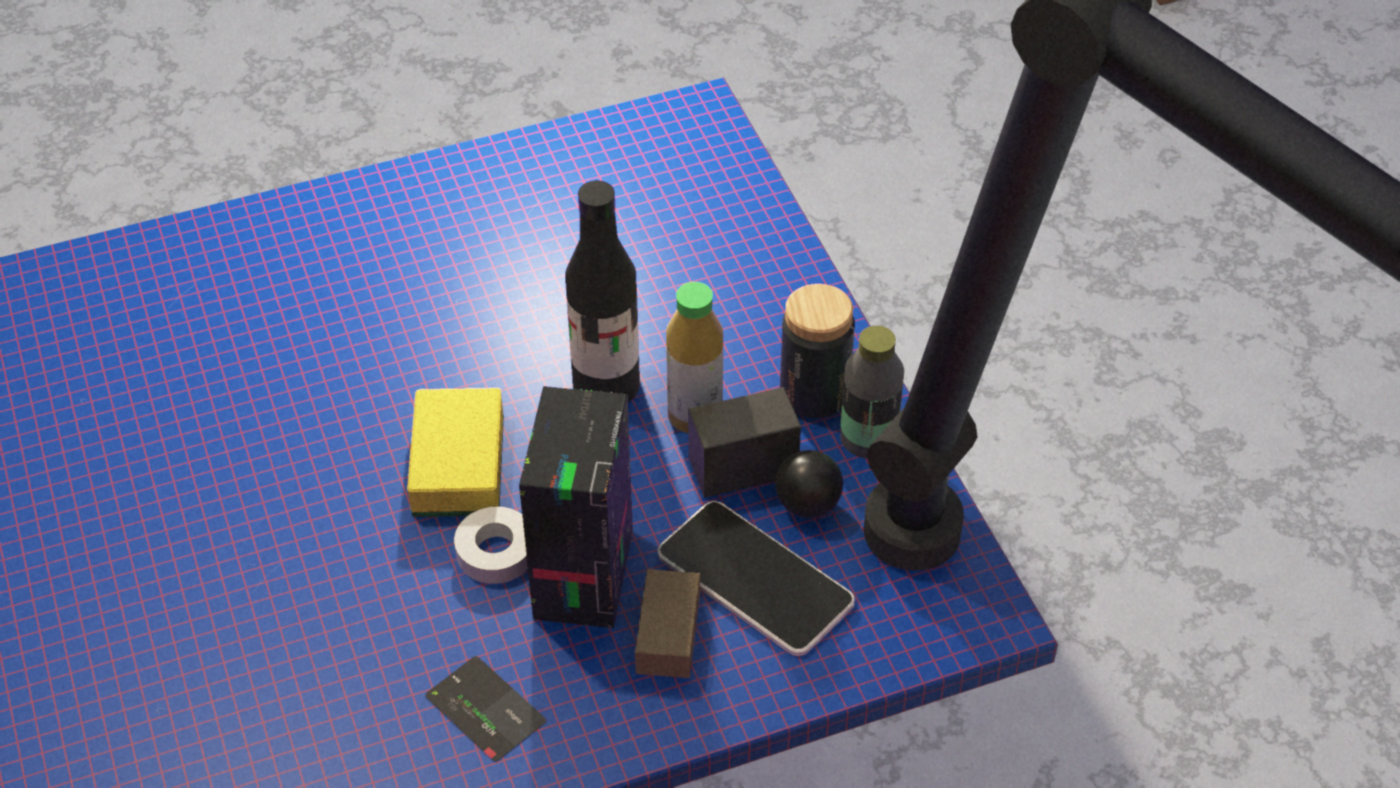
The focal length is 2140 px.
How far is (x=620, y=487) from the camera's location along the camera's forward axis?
5.491ft

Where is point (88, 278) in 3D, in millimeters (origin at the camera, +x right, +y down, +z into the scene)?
(-566, -107, 1985)

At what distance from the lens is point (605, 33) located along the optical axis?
3448mm

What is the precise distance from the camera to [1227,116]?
4.149 feet

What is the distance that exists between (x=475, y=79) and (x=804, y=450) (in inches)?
68.42

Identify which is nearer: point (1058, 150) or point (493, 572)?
point (1058, 150)

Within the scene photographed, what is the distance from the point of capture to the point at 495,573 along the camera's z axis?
1743 mm

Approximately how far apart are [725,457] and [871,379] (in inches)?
5.39

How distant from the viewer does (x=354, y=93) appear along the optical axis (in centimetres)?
335.2

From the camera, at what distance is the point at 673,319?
1.783m

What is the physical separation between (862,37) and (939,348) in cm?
194.4

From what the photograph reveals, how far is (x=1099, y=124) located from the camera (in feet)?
10.827

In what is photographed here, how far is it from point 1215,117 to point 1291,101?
7.141 feet

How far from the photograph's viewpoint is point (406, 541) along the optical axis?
1782mm

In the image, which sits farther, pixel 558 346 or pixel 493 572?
pixel 558 346

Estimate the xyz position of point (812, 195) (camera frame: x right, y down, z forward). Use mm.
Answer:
(168, -296, 3197)
